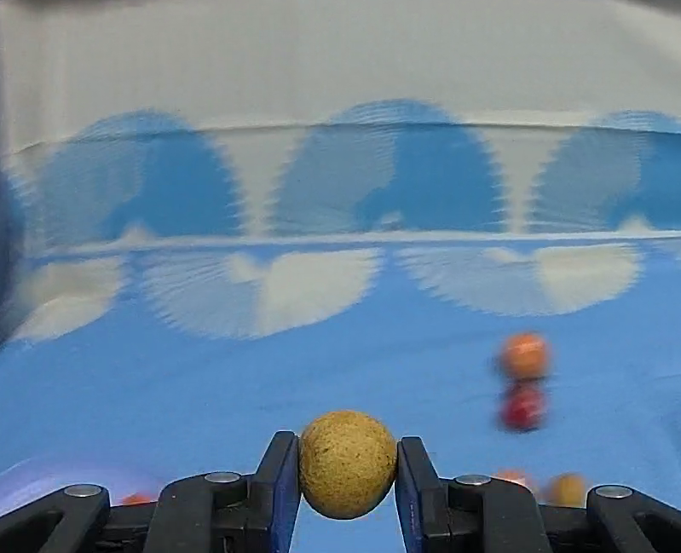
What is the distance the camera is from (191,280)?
28.42 inches

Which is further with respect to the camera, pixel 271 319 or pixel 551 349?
pixel 271 319

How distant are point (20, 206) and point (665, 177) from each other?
795 millimetres

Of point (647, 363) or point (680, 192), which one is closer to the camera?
point (647, 363)

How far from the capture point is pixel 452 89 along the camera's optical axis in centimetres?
69.2

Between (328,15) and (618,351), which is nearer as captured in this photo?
(618,351)

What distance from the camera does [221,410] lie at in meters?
0.530

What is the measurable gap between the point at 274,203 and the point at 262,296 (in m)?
0.115

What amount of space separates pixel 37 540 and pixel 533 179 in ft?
2.317

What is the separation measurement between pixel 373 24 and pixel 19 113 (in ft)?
1.483

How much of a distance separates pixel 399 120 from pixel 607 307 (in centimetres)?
30.6

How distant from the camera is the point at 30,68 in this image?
27.67 inches

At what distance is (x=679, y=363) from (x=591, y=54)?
37.3 centimetres

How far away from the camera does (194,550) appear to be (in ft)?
0.247

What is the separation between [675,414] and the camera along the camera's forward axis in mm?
446

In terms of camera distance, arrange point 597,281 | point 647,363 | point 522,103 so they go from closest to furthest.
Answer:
point 647,363 < point 597,281 < point 522,103

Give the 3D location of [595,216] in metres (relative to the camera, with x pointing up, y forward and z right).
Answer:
(0.073, 0.721, 0.305)

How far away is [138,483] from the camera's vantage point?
1.407ft

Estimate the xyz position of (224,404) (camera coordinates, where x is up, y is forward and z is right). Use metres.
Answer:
(-0.110, 0.536, -0.100)

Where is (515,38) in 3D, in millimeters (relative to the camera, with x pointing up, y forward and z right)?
(272, 672, 197)

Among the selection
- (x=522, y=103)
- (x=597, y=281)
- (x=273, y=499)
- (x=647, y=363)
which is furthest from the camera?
(x=522, y=103)

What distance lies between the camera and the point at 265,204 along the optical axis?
734 mm

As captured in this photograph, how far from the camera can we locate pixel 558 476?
39.5cm
